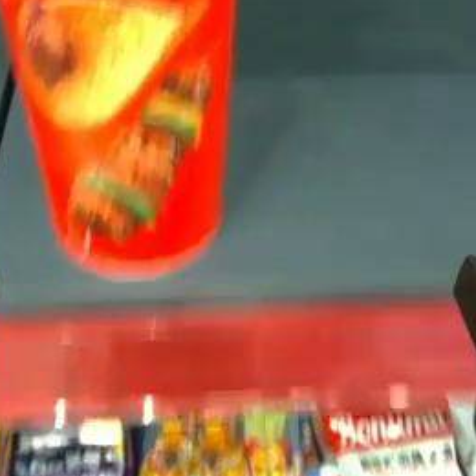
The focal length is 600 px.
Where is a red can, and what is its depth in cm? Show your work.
Location: (121, 110)
Opposite edges: (30, 119), (227, 119)
Size in pixels = 227 - 30 = 197 px
Actual size ≈ 6.0 cm
Distance = focal length × actual size / size in pixels = 600 × 6.0 / 197 = 18.3 cm
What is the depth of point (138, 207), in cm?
19.4
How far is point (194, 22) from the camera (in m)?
0.15
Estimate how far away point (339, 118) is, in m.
0.28
